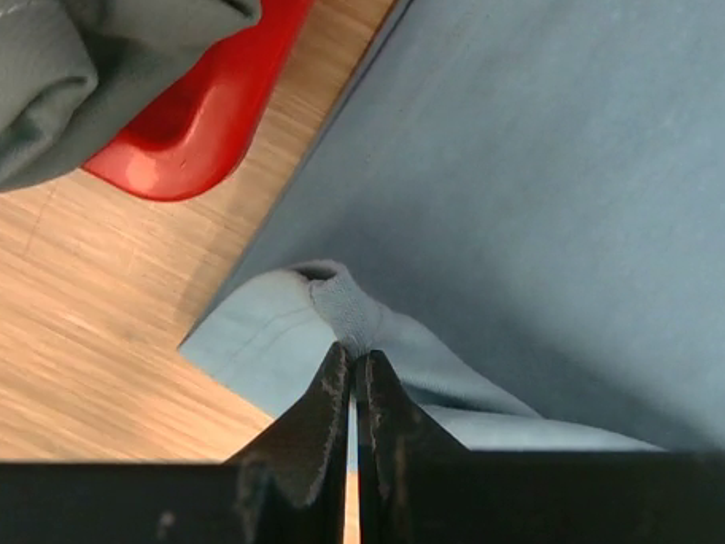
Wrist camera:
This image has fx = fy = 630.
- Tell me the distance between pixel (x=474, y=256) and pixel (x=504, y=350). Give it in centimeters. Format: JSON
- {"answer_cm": 4}
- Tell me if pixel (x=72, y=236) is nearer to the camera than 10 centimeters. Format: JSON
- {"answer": false}
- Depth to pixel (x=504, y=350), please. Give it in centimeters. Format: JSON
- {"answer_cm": 24}
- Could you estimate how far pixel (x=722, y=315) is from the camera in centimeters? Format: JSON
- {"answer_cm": 23}
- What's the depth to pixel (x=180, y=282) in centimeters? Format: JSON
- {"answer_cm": 24}
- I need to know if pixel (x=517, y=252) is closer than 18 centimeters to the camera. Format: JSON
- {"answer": false}
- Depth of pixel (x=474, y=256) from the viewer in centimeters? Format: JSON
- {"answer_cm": 23}
